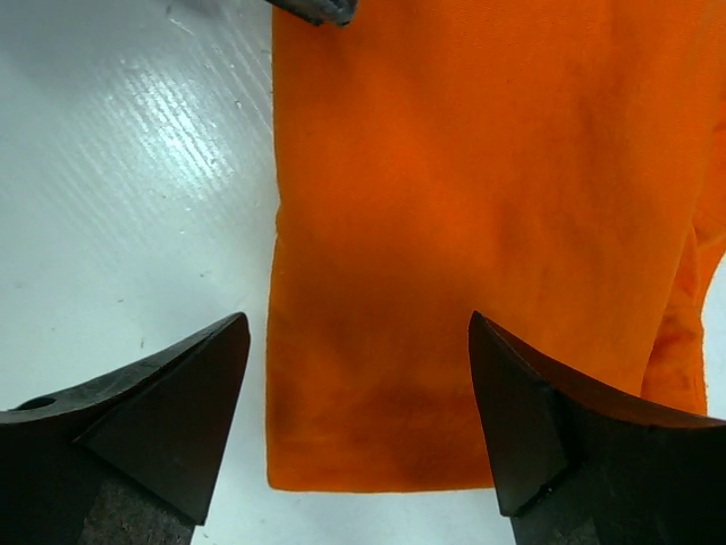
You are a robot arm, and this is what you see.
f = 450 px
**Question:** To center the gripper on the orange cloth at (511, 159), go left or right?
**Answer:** Hmm, right.

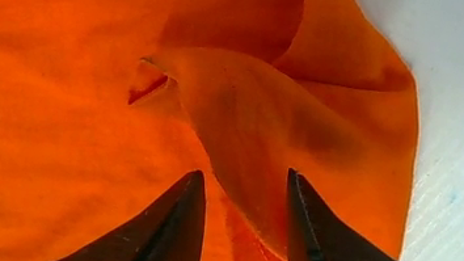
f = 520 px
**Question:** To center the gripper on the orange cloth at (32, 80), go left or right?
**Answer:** Hmm, left.

